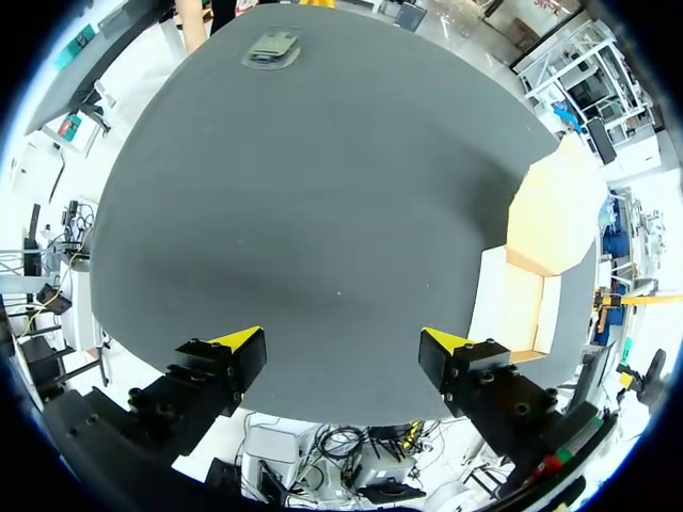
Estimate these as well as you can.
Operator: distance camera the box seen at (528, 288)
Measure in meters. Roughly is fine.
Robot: approximately 0.27 m
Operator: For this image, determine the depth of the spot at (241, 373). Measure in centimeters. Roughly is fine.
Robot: approximately 8 cm
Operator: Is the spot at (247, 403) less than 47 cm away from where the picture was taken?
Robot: yes
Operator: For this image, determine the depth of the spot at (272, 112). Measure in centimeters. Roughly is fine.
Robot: approximately 22 cm
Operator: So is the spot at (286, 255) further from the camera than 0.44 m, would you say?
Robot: no
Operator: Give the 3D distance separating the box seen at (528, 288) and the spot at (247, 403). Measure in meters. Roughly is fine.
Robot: approximately 0.43 m
